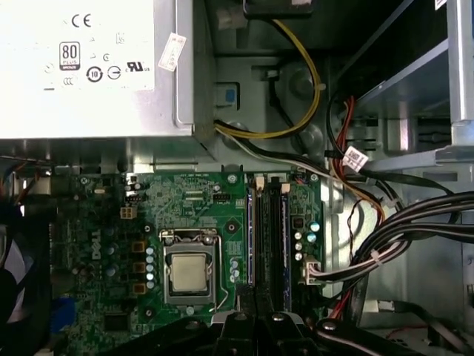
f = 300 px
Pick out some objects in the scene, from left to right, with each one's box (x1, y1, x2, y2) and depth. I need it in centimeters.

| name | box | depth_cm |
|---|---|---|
| black cooling fan | [0, 202, 54, 356] | 19.3 |
| green motherboard | [51, 172, 324, 355] | 25.8 |
| silver CPU processor | [159, 229, 220, 306] | 25.4 |
| black cable bundle | [268, 79, 308, 155] | 27.0 |
| black cable bundle | [330, 191, 474, 293] | 19.3 |
| red cable | [330, 291, 351, 318] | 21.1 |
| yellow cable | [331, 159, 386, 222] | 24.0 |
| red cable | [335, 96, 356, 177] | 22.4 |
| black cable bundle | [377, 300, 474, 356] | 22.9 |

